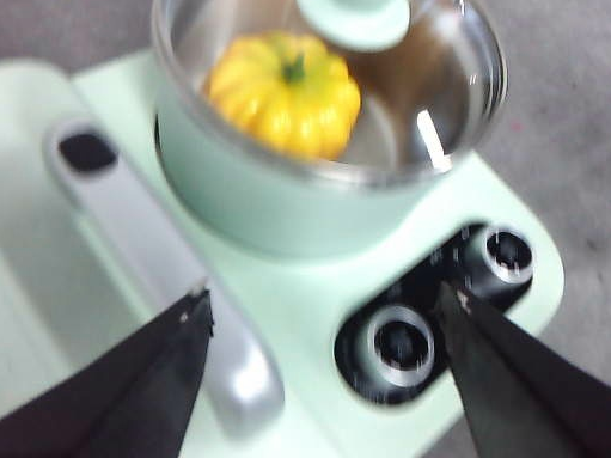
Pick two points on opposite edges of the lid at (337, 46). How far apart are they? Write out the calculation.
True size: about 15.8 cm
Edge pixels: (156, 2), (505, 87)
Size in the image = sqrt((505 - 156)^2 + (87 - 2)^2) = 359 px
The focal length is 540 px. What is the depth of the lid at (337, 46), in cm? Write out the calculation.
Depth = focal length * true size / size in the image = 540 * 15.8 / 359 = 23.8 cm
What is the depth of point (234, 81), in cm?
26.1
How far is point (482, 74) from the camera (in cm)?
26.3
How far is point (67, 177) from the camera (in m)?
0.195
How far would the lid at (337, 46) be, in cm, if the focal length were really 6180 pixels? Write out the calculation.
Depth = focal length * true size / size in the image = 6180 * 15.8 / 359 = 272.0 cm
